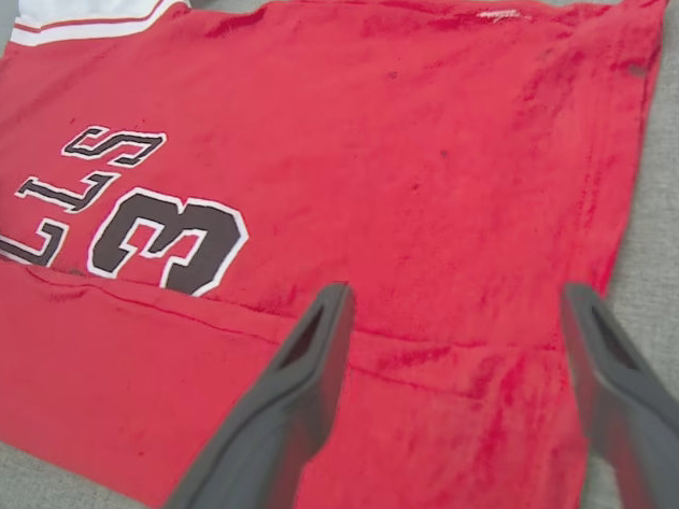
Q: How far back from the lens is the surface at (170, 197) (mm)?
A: The camera is 259mm from the surface at (170, 197).
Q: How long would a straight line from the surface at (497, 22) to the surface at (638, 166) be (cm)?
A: It's about 11.0cm.
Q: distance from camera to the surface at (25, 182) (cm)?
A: It's 31.7cm away.
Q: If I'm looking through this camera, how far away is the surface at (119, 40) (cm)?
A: Close to 36.7cm.
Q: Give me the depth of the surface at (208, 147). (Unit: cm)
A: Roughly 27.1cm.
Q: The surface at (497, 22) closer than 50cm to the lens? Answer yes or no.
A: Yes
